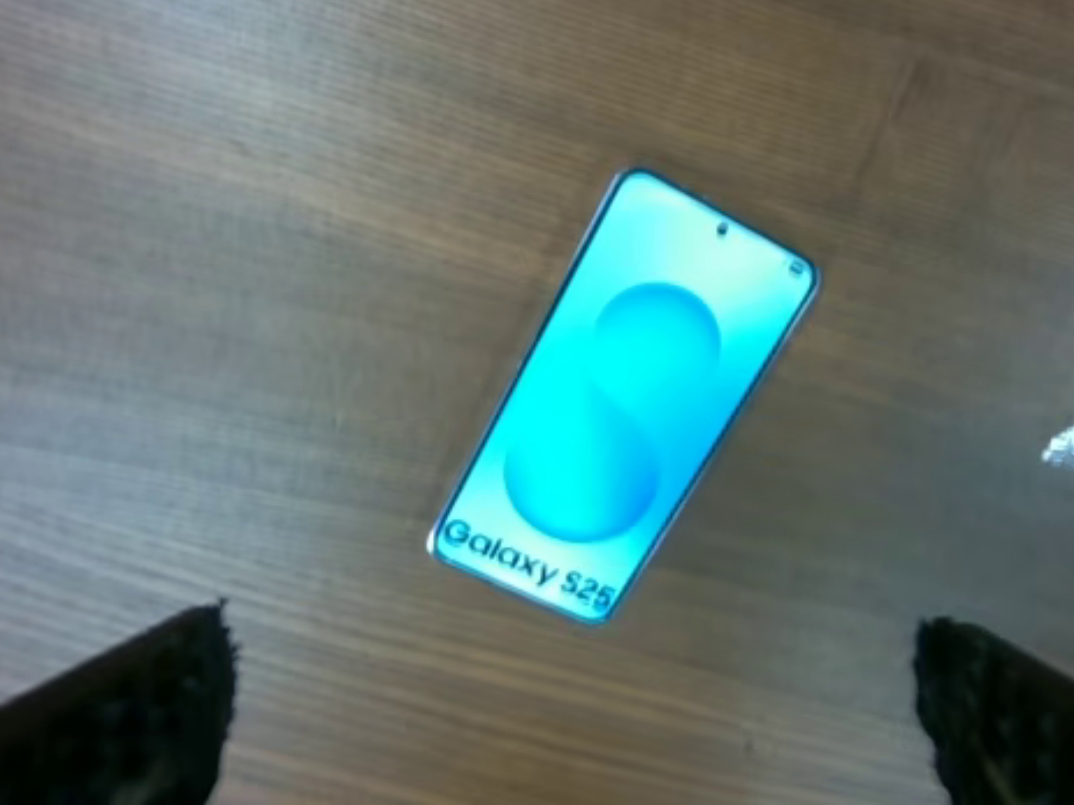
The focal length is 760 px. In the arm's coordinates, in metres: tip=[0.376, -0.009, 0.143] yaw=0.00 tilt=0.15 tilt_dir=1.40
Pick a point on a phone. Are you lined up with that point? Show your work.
Phone: at (622, 395)
Going straight down, the gripper lands at: (577, 353)
Offset right in the image: about 0.015 m
Offset up in the image: about -0.014 m
Image right, in the arm's axes = (cos(yaw), sin(yaw)) = (cos(0.00), sin(0.00)) = (1.000, 0.000)
Image up, in the arm's axes = (-sin(yaw), cos(yaw)) = (0.000, 1.000)
Move = offset right * image right + offset up * image up = 0.015 * (1.000, 0.000) + (-0.014) * (0.000, 1.000) = (0.015, -0.014) m
New position = tip + move = (0.376, -0.009) + (0.015, -0.014) = (0.391, -0.023) m
Length of the move = sqrt(0.015^2 + (-0.014)^2) = 0.021 m
Lined up (within 0.02 m)? 0.021 >= 0.02, so no
